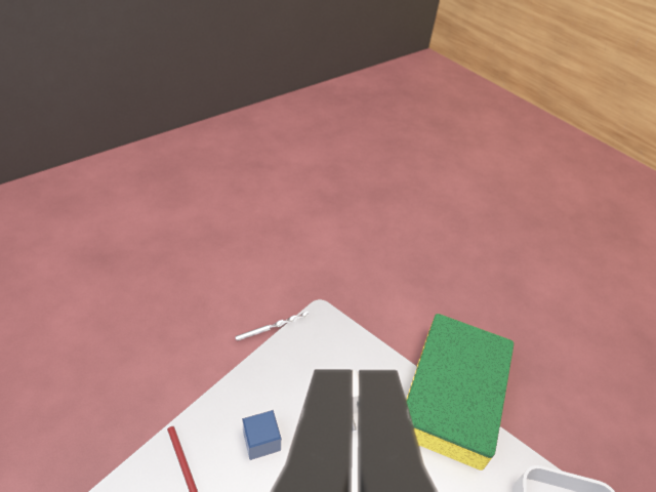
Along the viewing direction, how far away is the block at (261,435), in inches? That's 15.1 in.
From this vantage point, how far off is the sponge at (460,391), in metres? Roughly 0.415 m from the viewpoint.
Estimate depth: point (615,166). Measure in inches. Close to 28.8 in.
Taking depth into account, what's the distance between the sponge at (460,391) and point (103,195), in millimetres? Around 437 mm, point to point.
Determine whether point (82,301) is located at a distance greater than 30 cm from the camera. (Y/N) Y
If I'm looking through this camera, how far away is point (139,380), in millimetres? Close to 436 mm.
